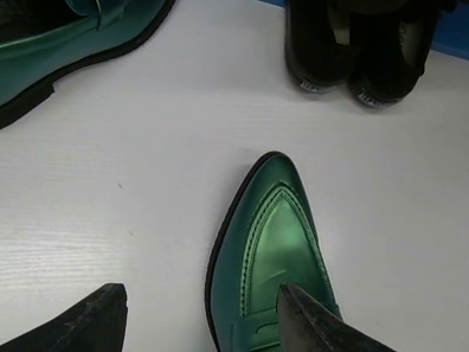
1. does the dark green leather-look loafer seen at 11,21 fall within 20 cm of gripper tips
no
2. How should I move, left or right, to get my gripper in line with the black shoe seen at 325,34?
right
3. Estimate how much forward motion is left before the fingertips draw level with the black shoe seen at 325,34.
around 30.3 cm
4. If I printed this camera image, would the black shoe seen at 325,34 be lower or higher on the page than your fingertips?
higher
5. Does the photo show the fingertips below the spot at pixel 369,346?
no
